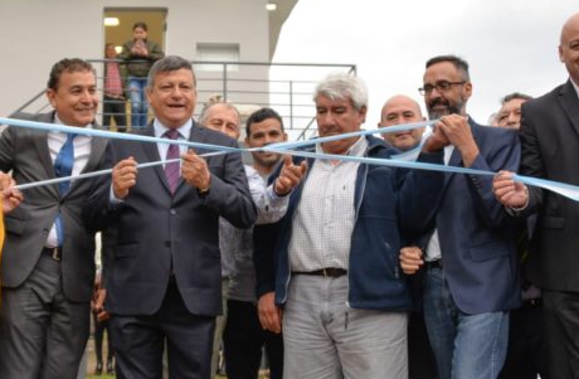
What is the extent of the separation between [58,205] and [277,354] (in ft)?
5.17

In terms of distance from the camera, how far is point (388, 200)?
4.93 m

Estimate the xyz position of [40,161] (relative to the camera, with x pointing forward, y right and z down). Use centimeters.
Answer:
(520, -132, -15)

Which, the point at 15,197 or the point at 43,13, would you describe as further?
the point at 43,13

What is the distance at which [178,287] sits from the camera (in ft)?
15.4

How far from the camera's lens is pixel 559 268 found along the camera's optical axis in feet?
14.2

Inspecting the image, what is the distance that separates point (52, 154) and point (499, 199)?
232cm

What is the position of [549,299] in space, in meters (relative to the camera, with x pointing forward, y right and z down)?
(4.38, 1.12, 0.47)

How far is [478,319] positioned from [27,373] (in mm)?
2207

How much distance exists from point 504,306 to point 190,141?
1.69m

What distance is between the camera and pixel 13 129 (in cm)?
538

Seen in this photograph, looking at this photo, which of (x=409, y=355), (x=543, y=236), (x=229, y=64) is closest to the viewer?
(x=543, y=236)

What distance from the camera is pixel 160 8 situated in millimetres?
17877

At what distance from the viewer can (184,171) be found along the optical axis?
14.9 ft

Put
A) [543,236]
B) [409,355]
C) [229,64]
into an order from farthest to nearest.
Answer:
[229,64] > [409,355] > [543,236]

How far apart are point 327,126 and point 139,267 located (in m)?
1.22

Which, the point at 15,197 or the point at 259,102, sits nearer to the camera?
the point at 15,197

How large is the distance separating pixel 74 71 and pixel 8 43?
43.3 feet

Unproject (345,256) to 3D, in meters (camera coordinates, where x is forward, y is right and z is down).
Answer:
(4.89, 0.27, 0.33)

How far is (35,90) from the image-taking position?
17486 mm

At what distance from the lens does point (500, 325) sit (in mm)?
4669

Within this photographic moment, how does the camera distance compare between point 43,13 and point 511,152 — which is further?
point 43,13

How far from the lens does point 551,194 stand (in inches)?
176
